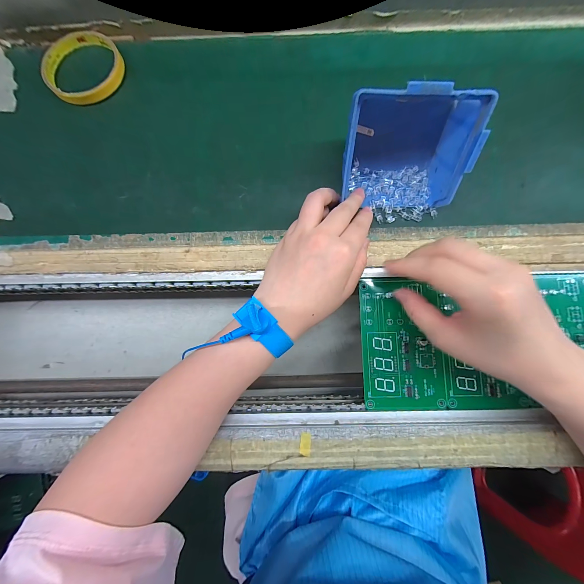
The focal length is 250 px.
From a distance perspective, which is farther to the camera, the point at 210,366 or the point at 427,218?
the point at 427,218

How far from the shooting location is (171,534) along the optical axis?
0.667 ft

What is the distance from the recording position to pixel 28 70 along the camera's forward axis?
0.278 m

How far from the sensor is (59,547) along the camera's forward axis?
151mm

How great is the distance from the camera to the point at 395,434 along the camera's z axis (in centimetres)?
22.4

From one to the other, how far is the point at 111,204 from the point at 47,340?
265mm

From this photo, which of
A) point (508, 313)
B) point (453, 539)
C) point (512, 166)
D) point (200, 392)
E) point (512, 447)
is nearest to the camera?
point (508, 313)

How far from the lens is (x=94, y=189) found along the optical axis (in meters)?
0.253

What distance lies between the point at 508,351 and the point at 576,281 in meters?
0.168

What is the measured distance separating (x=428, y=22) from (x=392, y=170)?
0.181 metres

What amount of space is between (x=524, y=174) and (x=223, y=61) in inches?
13.35

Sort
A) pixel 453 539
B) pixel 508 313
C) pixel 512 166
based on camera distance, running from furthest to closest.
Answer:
pixel 453 539 > pixel 512 166 > pixel 508 313

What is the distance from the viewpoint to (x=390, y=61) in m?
0.274

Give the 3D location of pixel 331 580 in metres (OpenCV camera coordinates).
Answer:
(0.036, 0.260, 0.225)

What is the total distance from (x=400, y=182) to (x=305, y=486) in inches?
15.47

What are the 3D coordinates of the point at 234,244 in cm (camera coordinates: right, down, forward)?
(-5.7, -4.7, 24.7)

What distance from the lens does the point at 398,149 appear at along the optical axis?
244mm

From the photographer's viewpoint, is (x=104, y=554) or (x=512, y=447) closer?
(x=104, y=554)

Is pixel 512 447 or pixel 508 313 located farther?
pixel 512 447

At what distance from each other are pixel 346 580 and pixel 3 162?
526 mm

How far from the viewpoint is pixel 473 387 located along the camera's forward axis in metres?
0.238

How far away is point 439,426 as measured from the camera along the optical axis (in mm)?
225

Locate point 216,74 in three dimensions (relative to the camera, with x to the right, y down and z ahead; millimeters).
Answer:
(-82, -236, 271)
